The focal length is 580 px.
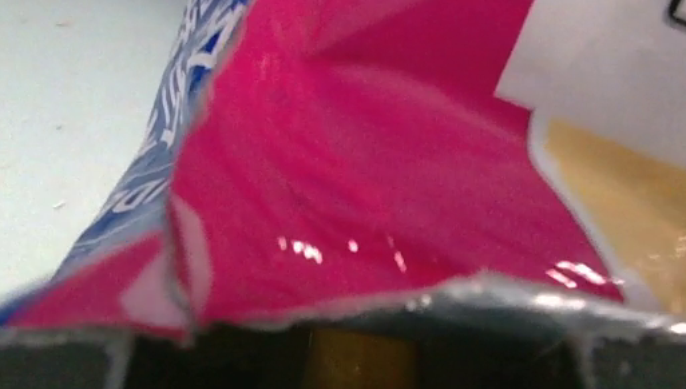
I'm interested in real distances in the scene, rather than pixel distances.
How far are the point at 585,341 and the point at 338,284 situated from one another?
19 mm

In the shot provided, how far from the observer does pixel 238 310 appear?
0.157 ft

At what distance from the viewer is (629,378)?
32mm

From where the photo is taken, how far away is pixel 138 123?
0.22 meters

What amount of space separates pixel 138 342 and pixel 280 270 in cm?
1.2

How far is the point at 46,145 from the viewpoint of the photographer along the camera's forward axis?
0.21m

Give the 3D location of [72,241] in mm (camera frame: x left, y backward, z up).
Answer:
(100, -220, -17)

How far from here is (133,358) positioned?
0.125ft

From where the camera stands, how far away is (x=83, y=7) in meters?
0.20

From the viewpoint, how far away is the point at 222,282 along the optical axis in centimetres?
4.8

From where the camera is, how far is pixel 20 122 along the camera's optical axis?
20.1 centimetres

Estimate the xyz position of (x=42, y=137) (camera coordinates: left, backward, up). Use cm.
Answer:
(10.5, -20.6, 2.0)

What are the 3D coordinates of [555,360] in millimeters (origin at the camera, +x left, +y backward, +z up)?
(-15, -41, -12)

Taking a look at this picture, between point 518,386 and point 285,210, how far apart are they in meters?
0.02

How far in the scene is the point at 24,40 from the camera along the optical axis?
0.643 ft
